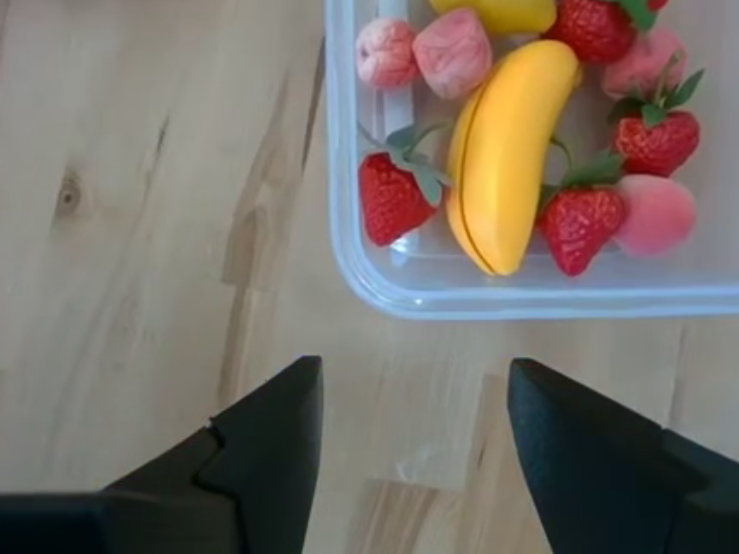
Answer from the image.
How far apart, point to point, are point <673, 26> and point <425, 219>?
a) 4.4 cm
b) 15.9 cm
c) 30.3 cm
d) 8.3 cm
b
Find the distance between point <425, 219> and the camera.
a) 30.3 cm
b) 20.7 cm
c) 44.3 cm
b
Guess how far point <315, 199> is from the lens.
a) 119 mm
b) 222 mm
b
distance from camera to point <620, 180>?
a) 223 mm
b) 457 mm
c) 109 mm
a
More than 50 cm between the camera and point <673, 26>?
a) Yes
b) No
b
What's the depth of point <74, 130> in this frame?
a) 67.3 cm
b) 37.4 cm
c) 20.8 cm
c
